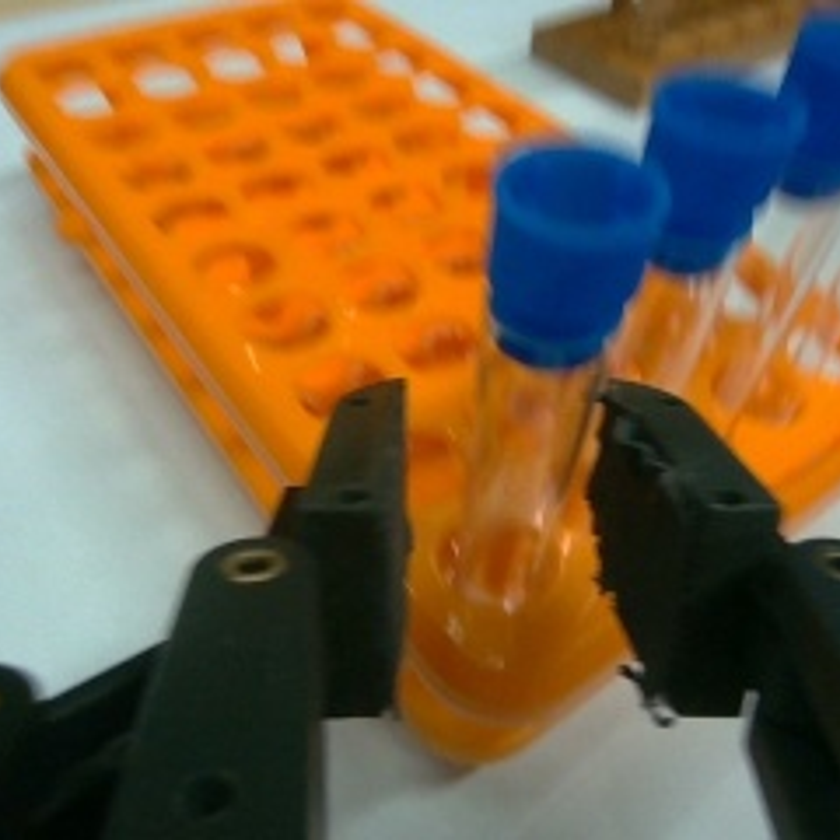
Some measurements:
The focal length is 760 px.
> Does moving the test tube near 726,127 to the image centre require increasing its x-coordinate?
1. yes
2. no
2. no
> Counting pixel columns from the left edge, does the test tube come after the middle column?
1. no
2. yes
2. yes
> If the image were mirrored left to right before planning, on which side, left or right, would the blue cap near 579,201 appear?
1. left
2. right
1. left
